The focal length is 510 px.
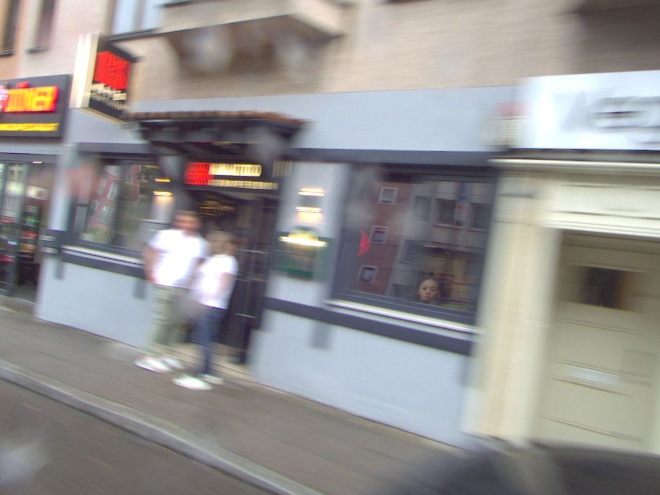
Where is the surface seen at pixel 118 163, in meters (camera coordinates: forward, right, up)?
(8.66, -3.64, 1.39)

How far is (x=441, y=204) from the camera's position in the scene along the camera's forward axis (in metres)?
8.59

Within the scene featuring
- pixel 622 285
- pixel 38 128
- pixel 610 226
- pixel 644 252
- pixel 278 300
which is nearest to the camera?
pixel 610 226

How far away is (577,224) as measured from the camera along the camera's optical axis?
448cm

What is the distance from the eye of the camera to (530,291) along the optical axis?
458cm

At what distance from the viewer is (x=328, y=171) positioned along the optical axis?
5742 mm

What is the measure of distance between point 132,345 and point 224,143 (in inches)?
127

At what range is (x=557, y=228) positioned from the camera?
455 cm

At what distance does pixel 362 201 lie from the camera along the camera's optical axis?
5856 millimetres

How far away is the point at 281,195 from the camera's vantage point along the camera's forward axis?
19.3ft

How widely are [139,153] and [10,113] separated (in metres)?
3.48

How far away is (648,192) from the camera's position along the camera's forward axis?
14.0 feet

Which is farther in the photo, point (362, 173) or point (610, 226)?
point (362, 173)

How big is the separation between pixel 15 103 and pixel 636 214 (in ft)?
31.1

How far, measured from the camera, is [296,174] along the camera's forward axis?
592cm

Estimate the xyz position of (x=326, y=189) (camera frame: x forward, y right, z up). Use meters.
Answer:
(5.75, -0.05, 0.62)

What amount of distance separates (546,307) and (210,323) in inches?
138

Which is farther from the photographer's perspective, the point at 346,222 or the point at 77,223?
the point at 77,223

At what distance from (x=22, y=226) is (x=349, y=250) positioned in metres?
6.64

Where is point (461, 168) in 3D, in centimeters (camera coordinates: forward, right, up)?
(500, 127, 73)

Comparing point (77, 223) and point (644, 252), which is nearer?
point (644, 252)

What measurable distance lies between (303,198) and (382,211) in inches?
218

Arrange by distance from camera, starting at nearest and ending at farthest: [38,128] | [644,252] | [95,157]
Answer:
[644,252]
[95,157]
[38,128]
